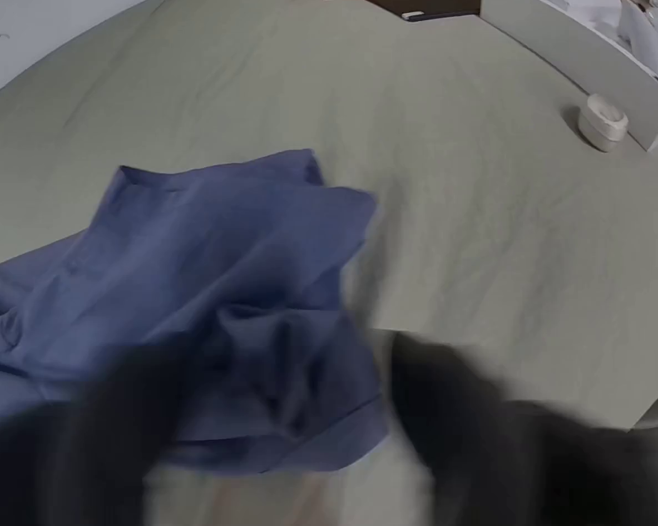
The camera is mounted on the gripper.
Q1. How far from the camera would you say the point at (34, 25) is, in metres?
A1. 0.483

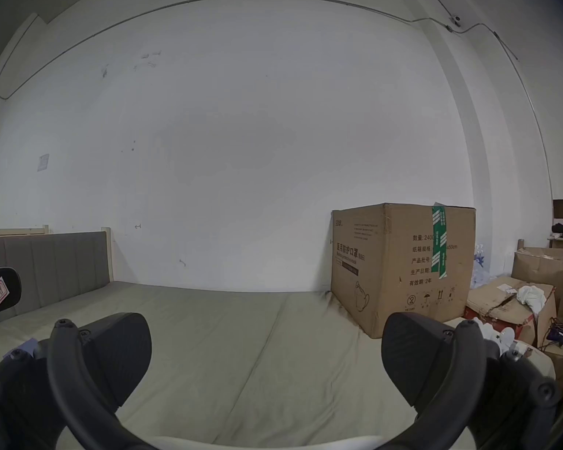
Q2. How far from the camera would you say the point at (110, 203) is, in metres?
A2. 1.138

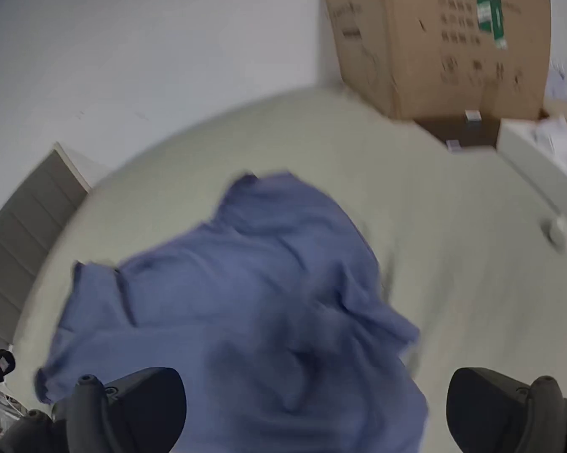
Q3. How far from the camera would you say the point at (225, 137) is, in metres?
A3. 0.728

